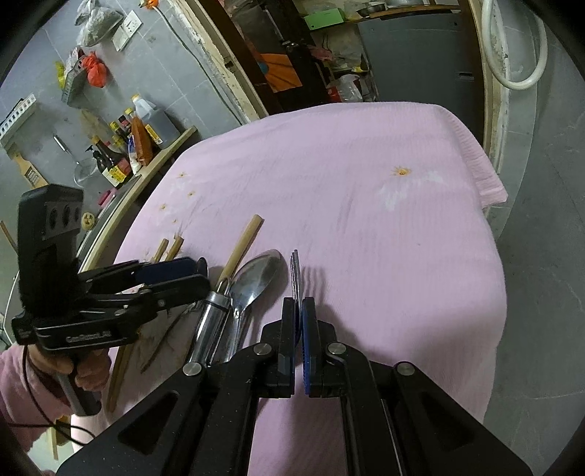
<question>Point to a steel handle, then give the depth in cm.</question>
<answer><211, 322>, 13.4 cm</answer>
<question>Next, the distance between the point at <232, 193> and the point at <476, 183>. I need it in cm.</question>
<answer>About 23.7 cm.</answer>
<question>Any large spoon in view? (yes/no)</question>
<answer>Yes.</answer>
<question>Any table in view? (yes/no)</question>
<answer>Yes.</answer>
